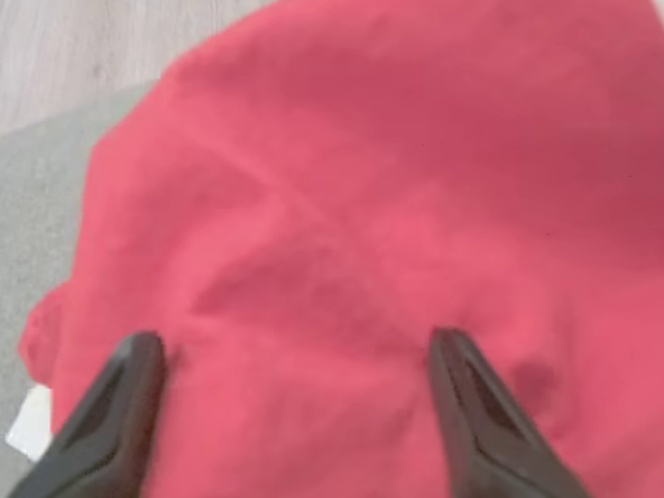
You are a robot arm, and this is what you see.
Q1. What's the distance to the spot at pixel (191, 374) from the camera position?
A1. approximately 10.0 centimeters

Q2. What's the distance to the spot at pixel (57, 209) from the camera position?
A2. approximately 28.9 centimeters

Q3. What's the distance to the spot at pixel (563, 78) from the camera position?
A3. approximately 11.1 centimeters

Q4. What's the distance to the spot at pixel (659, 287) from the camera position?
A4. approximately 11.7 centimeters

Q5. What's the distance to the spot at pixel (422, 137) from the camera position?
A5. approximately 11.7 centimeters

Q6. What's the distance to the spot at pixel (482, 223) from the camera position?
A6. approximately 11.8 centimeters

